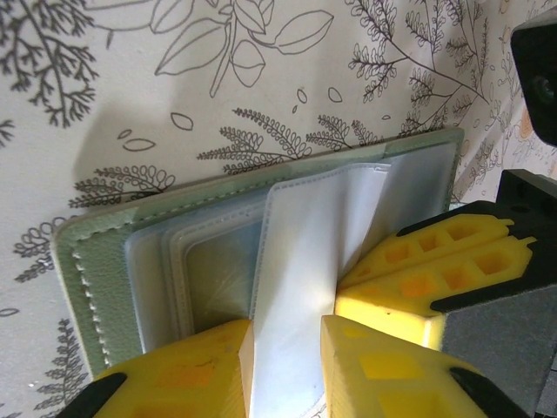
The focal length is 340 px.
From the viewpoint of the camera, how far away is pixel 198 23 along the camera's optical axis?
6.7 cm

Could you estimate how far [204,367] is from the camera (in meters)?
0.067

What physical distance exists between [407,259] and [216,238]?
7.4 cm

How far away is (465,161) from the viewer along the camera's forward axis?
17.9cm

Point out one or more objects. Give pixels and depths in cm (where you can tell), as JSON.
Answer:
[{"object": "card holder", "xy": [90, 261], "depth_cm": 6.8}, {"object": "clear plastic sleeve", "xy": [296, 235]}]

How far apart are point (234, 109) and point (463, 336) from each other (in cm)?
8.8

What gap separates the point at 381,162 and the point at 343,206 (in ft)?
0.081

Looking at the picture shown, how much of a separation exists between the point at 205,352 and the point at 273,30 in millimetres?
74

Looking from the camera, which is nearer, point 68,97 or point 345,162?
point 68,97

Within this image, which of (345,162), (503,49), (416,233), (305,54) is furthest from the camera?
(503,49)

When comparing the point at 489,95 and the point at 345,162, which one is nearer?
the point at 345,162

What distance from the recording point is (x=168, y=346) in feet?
0.248

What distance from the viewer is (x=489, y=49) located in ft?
0.505

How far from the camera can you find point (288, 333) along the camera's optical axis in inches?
4.34

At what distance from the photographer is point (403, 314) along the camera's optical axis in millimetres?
100

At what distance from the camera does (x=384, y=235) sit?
13.9 centimetres

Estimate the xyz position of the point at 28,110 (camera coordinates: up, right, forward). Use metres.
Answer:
(0.016, -0.041, 0.055)

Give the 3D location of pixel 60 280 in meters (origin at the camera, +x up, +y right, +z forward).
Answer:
(-0.014, -0.044, 0.067)
